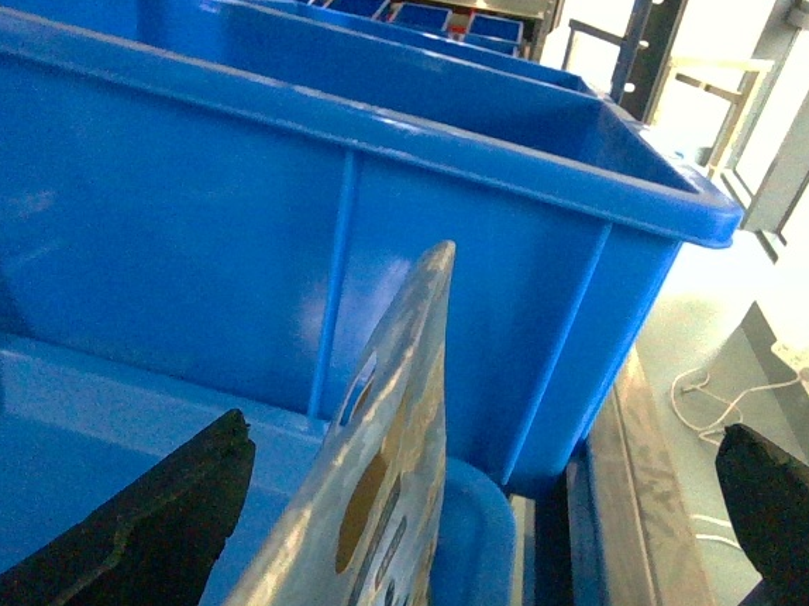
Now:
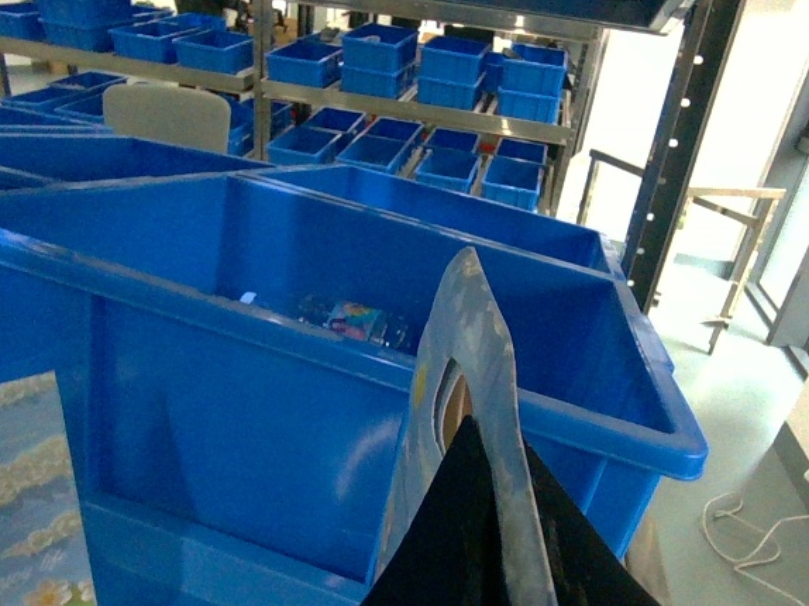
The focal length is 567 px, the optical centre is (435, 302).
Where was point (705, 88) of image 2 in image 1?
out of view
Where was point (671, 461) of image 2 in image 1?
[695, 223]
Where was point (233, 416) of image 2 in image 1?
[142, 204]
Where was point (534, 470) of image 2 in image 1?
on the gripper
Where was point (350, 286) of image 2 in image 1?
hidden
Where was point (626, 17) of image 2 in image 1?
out of view
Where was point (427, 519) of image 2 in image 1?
on the gripper
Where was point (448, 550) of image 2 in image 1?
on the gripper
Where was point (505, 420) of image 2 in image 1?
on the gripper
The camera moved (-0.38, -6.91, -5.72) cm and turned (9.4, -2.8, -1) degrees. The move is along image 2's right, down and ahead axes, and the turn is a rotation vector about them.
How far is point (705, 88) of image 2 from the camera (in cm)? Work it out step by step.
In image 1: out of view, so can't triangulate
Depth by eye ~ 64.9 cm
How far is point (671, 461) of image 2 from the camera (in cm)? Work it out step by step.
In image 1: (695, 223)
Lens distortion: small
With the camera's turn undone = (695, 223) rotated by (-9.4, 2.8, 1) degrees = (727, 321)
Disparity in y = 321 - 461 = -140 px
Pixels from centre = 321 - 302 = 19 px
Depth = (focal length * move down - pixels from centre * move ahead) / disparity = (567 * (-6.91) - 19 * (-5.72)) / (-140) = (-3917.97 - (-108.68)) / (-140) = -3809.29 / (-140) = 27.2 cm
